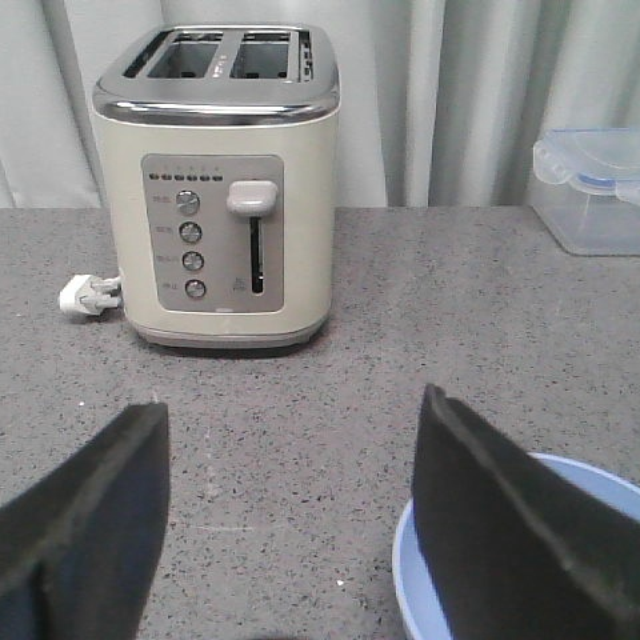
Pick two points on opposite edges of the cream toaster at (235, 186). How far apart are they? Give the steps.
True span: about 14.0 cm
Endpoints: (106, 186), (334, 186)
Span in pixels = 334 - 106 = 228 px
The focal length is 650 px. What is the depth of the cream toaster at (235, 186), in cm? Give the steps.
Depth = focal length * true span / span in pixels = 650 * 14.0 / 228 = 39.9 cm
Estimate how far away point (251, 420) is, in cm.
41.3
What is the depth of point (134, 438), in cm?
9.9
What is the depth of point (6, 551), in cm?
7.0
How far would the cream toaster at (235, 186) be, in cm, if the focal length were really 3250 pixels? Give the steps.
Depth = focal length * true span / span in pixels = 3250 * 14.0 / 228 = 199.6 cm
